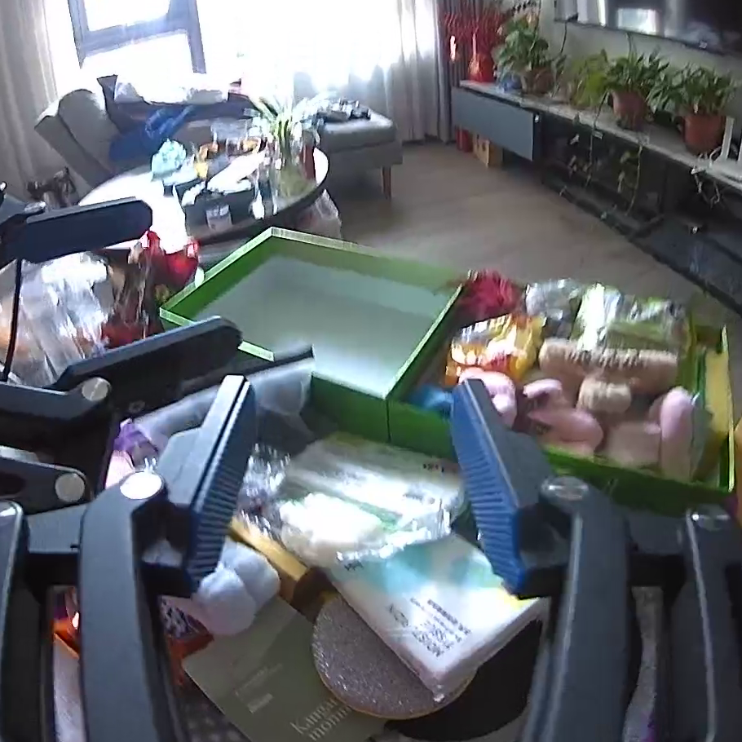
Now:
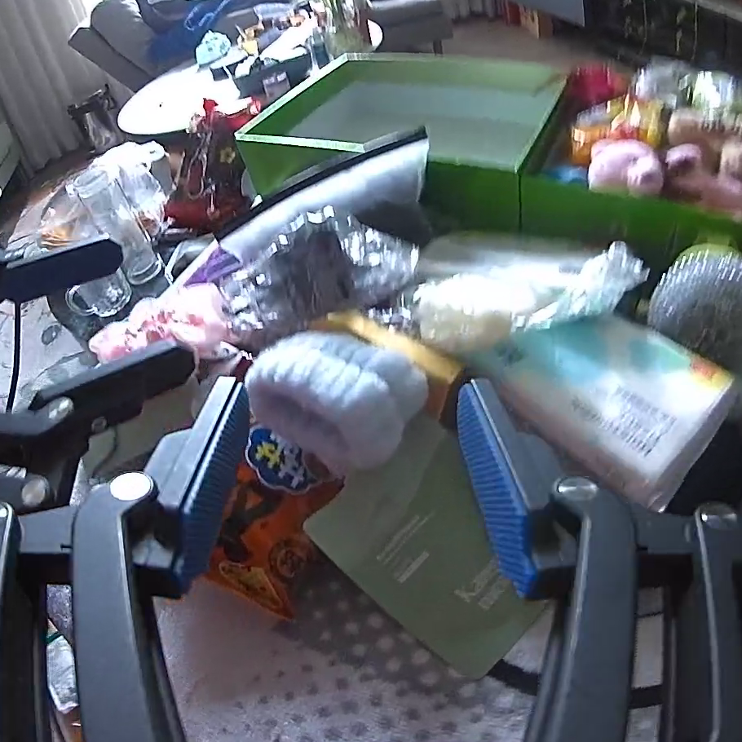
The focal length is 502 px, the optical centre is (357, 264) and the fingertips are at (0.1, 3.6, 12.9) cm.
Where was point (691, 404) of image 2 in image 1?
[488, 619]
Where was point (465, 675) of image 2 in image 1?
out of view
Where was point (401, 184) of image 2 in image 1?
[286, 397]
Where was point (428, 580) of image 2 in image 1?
[271, 714]
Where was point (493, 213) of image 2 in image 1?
[366, 425]
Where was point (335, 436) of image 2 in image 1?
[203, 611]
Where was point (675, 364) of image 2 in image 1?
[489, 581]
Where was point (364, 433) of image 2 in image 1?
[224, 613]
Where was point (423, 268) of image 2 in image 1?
[291, 480]
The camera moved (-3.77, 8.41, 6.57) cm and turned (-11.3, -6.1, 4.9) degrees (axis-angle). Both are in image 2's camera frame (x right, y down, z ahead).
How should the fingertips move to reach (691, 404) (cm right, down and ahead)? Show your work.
Match in image 1: (488, 619)
Lens distortion: too large to triangulate
Depth by eye ≈ 18.9 cm
Right of the camera ≈ 15.6 cm
Down from the camera ≈ 6.5 cm
From the fingertips = (right, down, depth) − fingertips = (15.6, 6.5, 18.9) − (0.1, 3.6, 12.9) = (15.5, 2.9, 6.0) cm
Between the fingers? no
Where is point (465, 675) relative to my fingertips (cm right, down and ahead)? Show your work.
Match in image 1: out of view, so can't triangulate
Depth by eye ≈ 16.2 cm
Right of the camera ≈ 4.8 cm
Down from the camera ≈ 18.2 cm
From the fingertips = (right, down, depth) − fingertips = (4.8, 18.2, 16.2) − (0.1, 3.6, 12.9) = (4.7, 14.6, 3.3) cm
Between the fingers? no
